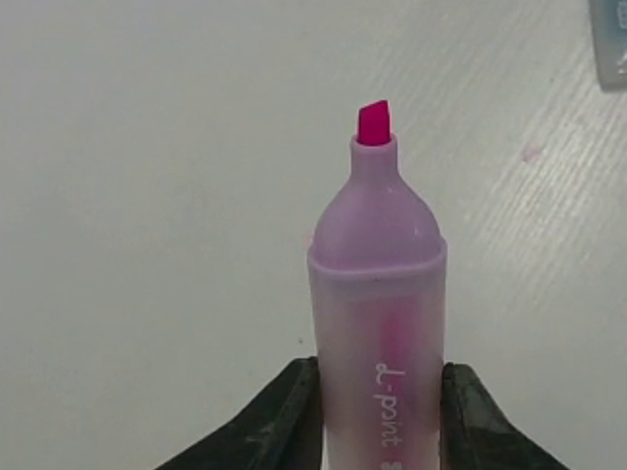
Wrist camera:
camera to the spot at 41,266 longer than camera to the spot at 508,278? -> yes
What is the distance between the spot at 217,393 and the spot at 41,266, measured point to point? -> about 11.2 centimetres
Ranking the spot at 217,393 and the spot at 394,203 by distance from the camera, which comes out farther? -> the spot at 217,393
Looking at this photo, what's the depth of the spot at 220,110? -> about 38.0 centimetres
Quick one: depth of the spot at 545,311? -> about 33.0 centimetres
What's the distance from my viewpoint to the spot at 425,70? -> about 35.6 centimetres
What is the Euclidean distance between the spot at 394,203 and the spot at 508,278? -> about 22.7 centimetres
